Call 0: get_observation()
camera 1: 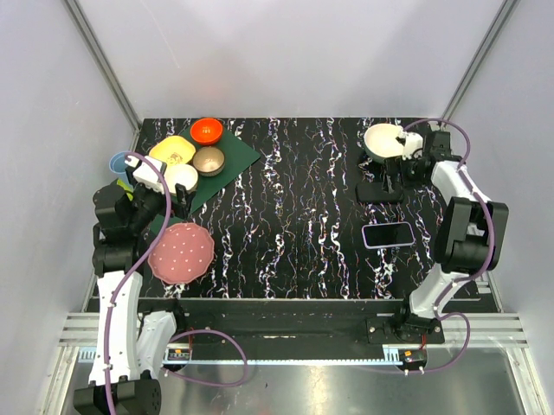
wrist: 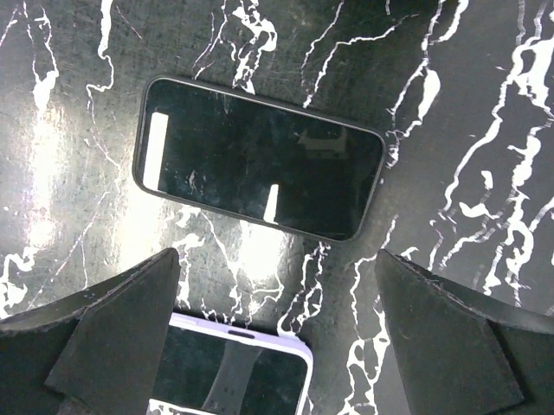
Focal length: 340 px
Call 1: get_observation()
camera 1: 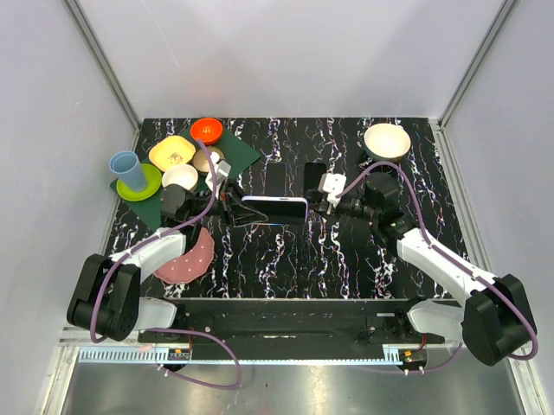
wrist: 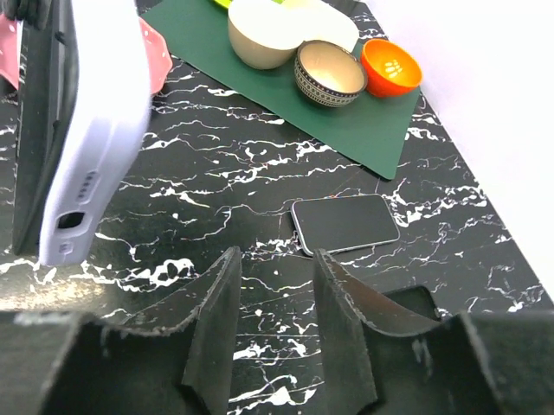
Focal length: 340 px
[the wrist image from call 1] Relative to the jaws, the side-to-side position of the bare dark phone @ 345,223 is 8.5cm to the right.
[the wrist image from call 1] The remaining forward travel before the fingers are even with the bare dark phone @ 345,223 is 18.4cm.
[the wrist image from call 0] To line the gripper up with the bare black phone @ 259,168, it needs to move 1.0cm to the left.
